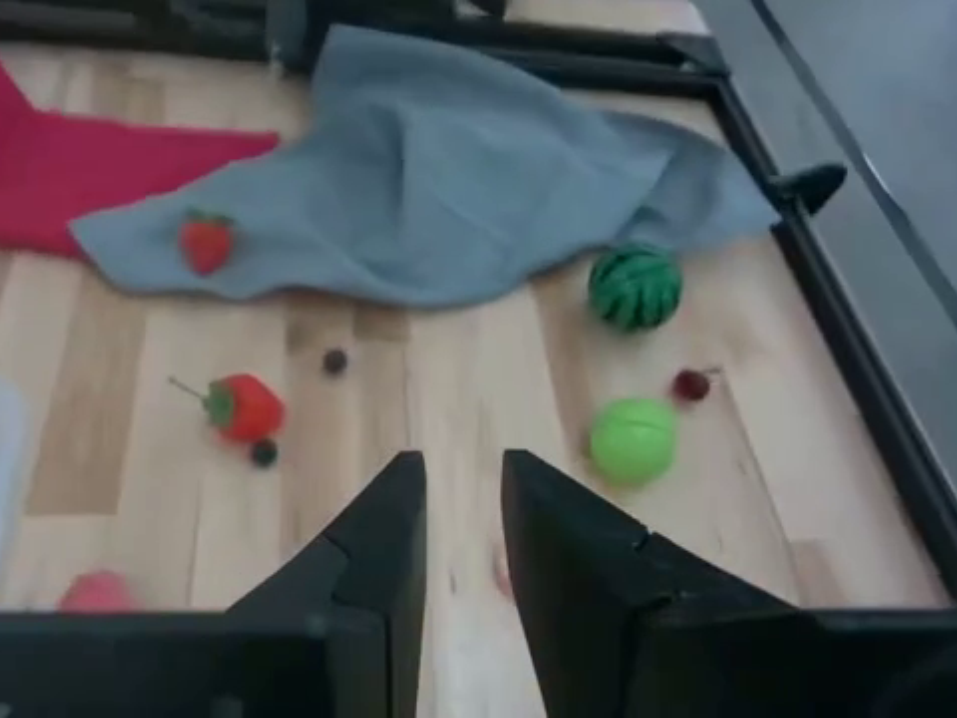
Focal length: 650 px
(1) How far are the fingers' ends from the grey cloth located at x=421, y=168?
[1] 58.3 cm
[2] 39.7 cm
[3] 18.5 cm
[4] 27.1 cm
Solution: [2]
